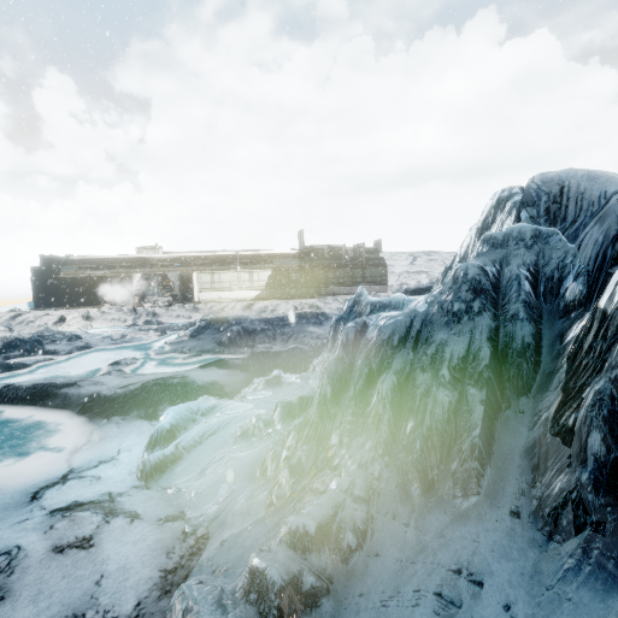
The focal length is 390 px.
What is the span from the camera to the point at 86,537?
200 inches

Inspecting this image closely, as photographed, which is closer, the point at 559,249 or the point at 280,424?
the point at 559,249

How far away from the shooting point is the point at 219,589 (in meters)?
3.93

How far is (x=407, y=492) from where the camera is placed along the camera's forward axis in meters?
3.67

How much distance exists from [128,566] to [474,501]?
13.9 ft

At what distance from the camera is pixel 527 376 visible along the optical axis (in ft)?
12.9

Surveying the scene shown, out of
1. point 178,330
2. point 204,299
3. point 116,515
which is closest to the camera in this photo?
point 116,515

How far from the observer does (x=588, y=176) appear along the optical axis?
19.0 feet

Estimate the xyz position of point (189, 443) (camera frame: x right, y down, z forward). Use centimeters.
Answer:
(-244, 275, 756)

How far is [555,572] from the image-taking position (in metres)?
2.81

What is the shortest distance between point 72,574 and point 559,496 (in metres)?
5.43

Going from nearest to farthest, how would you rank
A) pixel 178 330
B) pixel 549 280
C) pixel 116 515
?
pixel 549 280 < pixel 116 515 < pixel 178 330

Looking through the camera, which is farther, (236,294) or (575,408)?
(236,294)

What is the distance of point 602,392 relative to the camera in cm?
312

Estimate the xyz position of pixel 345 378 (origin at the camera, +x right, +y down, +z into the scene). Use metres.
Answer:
(0.44, 0.90, 4.91)

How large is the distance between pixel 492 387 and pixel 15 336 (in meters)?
22.5

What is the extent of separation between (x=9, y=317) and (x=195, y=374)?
24.7 metres

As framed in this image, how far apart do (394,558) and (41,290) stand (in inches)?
1498

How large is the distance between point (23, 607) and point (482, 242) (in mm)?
7144

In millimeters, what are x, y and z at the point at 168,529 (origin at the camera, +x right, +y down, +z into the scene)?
(-2052, 3198, 5321)

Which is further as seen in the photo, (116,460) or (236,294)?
(236,294)

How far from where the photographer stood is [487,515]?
3274mm

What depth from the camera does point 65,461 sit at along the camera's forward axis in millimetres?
7955
